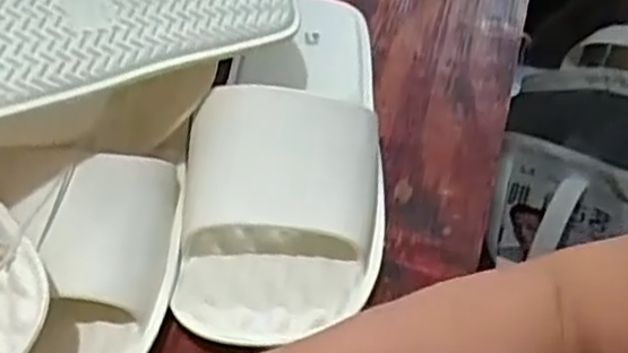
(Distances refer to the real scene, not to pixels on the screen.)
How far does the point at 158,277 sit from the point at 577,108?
28.10 inches

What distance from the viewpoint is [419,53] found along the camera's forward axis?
528 mm

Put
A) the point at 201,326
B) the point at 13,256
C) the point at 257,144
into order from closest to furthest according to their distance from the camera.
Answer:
the point at 13,256 → the point at 201,326 → the point at 257,144

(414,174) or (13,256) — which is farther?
(414,174)

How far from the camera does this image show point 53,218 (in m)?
0.373

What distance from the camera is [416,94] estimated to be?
1.661 feet

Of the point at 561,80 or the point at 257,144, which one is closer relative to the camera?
the point at 257,144

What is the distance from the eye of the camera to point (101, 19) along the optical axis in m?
0.374

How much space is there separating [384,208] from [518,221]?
23.79 inches

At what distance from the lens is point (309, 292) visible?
40.0 centimetres

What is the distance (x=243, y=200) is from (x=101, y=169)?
0.079 m

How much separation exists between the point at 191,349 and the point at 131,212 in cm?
7.1

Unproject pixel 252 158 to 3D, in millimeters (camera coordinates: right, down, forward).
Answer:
(-32, -9, 422)

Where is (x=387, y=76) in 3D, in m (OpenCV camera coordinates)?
(0.045, -0.062, 0.513)

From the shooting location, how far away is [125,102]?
0.419 meters

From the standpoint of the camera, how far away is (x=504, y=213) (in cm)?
100.1

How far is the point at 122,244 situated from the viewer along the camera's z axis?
382mm

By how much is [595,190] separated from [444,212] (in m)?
0.515

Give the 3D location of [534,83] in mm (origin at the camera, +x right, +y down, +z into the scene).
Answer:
(258, -110, 976)

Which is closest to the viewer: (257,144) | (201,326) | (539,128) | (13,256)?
(13,256)

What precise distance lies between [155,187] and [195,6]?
0.091 meters

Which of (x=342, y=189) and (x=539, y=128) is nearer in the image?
(x=342, y=189)

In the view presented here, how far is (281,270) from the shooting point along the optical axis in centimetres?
40.5
